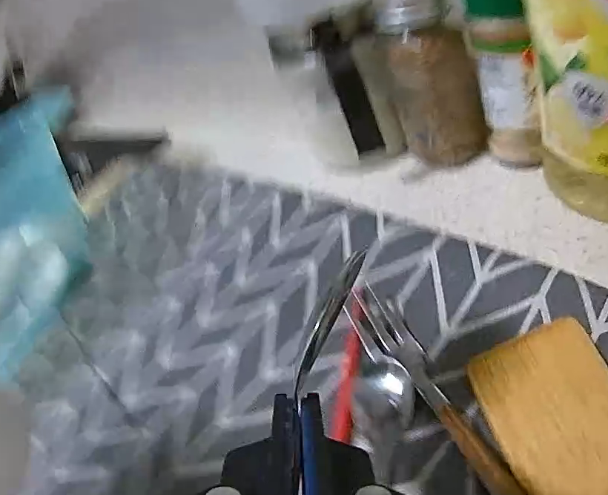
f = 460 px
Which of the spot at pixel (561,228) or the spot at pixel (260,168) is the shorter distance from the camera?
The spot at pixel (561,228)

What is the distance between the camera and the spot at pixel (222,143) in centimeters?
40 cm

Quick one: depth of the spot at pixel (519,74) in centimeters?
20 cm

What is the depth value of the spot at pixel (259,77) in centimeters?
43 cm

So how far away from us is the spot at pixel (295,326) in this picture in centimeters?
21 cm

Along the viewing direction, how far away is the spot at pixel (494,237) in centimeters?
21 cm

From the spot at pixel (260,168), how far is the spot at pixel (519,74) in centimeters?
20 cm

